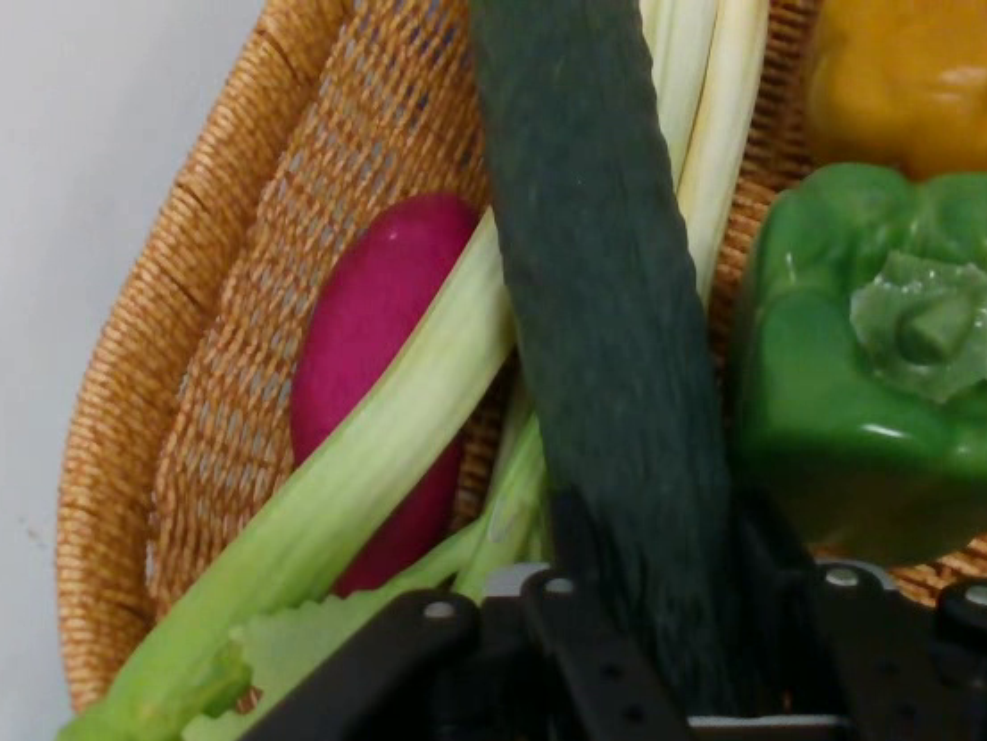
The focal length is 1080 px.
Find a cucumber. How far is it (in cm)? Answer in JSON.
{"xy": [604, 320], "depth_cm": 19.5}
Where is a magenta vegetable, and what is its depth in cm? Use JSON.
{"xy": [384, 356], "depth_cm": 25.3}
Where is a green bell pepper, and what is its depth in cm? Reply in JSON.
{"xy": [896, 356], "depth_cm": 19.2}
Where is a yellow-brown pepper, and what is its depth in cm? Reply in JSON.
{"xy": [921, 83], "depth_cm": 24.7}
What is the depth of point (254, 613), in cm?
20.6
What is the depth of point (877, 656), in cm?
12.3
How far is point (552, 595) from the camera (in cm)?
14.3
